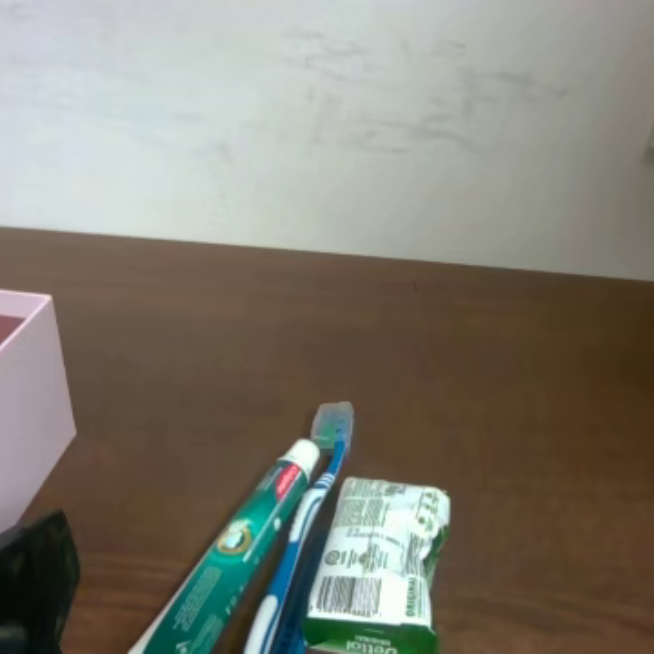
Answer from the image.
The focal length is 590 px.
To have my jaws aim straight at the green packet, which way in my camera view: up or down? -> It's down.
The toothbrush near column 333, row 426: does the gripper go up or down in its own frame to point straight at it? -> Shift down.
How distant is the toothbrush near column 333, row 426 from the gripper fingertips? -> approx 26.7 cm
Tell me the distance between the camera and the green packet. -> Around 23.4 cm.
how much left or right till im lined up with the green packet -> 0.4 cm right, more or less.
